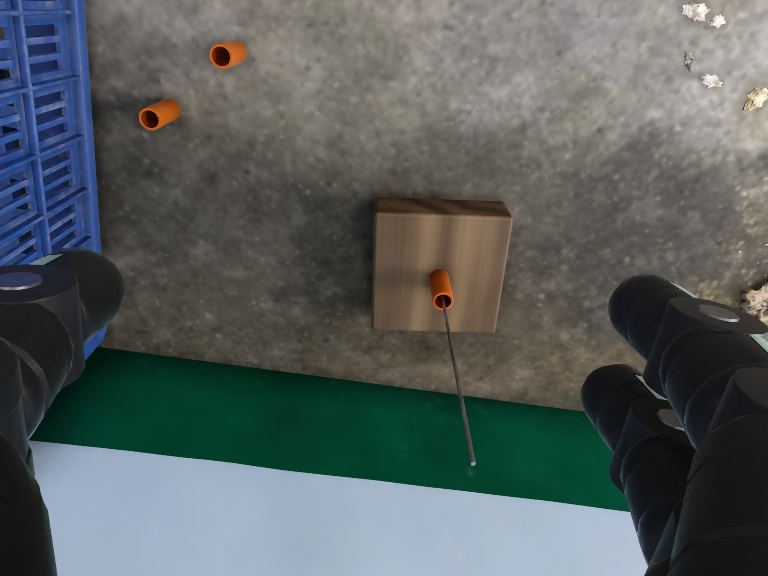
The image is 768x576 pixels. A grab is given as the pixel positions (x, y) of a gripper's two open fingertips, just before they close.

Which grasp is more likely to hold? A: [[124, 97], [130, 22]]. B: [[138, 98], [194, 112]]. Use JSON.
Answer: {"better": "B", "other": "misses"}

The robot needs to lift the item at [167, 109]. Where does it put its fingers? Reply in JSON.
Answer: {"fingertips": [[151, 86], [180, 134]]}

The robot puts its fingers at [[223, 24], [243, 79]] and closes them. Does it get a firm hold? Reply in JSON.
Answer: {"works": true}

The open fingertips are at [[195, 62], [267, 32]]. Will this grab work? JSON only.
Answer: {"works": true}

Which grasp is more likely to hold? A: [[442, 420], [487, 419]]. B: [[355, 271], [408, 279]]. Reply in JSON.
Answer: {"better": "A", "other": "finger_hits_object"}

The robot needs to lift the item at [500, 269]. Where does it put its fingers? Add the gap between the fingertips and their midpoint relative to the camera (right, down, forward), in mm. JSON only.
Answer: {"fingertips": [[441, 418], [487, 420]], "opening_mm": 25, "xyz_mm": [44, 71, 282]}

